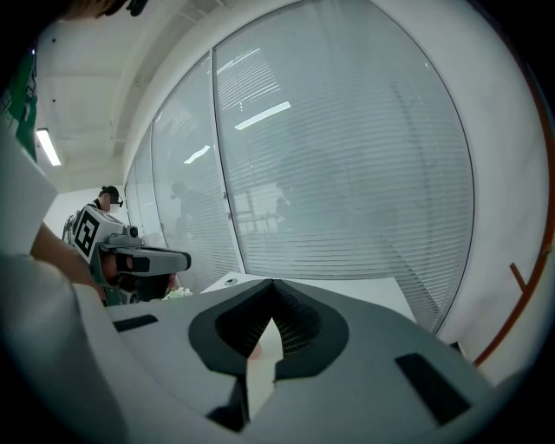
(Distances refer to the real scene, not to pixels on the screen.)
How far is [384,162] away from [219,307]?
54.7 centimetres

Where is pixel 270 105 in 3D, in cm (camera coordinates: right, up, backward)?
(-2.5, 49.3, -46.6)

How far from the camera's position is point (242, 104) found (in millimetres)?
514

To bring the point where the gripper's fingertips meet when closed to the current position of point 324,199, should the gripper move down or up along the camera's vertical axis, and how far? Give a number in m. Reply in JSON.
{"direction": "up", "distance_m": 0.125}

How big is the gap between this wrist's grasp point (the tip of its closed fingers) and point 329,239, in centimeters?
43.4

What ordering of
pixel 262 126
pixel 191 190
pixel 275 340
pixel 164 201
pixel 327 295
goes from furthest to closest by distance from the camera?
pixel 164 201 > pixel 191 190 > pixel 262 126 > pixel 275 340 > pixel 327 295

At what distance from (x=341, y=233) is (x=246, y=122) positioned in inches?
25.02

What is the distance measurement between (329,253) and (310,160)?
1.204 feet

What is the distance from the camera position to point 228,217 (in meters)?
0.650

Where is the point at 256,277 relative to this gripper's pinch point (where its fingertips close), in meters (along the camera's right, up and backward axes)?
(-0.094, -0.249, -0.534)

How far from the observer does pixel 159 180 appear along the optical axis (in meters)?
0.995

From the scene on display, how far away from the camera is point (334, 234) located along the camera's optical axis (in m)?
0.472

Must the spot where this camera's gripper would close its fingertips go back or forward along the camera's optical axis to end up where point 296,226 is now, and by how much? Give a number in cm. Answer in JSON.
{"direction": "forward", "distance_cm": 42.5}

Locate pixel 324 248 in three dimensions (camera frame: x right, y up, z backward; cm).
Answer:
(19.5, -11.9, -49.8)

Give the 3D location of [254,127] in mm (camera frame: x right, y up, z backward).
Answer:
(-96, 412, -516)

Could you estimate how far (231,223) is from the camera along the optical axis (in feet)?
2.146

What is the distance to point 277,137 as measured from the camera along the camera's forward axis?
487 millimetres

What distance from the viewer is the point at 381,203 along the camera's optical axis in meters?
0.381

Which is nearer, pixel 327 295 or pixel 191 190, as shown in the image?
pixel 327 295

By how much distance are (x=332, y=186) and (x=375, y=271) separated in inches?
14.75

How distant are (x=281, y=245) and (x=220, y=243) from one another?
386 mm

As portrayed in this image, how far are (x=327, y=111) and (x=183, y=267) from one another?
24.02 inches

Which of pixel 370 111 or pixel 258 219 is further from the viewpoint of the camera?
pixel 258 219

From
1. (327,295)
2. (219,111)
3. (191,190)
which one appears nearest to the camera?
(327,295)

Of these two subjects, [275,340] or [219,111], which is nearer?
[275,340]

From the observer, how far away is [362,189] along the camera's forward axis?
1.311ft

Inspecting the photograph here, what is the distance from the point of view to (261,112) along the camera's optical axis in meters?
0.488
